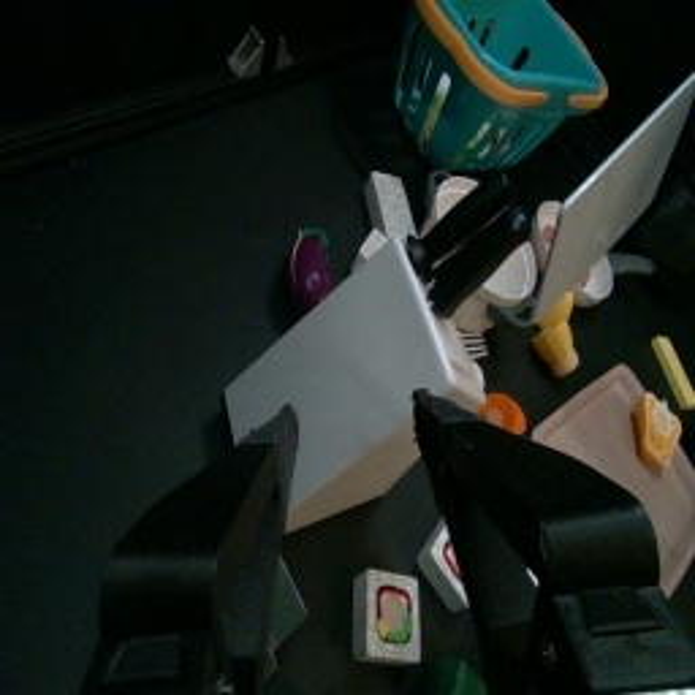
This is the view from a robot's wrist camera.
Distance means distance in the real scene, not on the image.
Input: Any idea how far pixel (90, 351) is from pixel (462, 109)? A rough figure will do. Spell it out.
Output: thirty-nine centimetres
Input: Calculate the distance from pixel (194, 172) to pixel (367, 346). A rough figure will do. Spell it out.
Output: twenty-three centimetres
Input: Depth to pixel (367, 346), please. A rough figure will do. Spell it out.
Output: twenty-two centimetres
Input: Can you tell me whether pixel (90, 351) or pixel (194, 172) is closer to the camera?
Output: pixel (90, 351)
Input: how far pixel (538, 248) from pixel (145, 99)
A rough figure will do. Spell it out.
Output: forty-two centimetres
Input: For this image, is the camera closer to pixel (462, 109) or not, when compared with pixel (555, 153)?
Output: yes
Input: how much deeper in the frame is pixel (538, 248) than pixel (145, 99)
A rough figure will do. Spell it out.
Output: thirteen centimetres
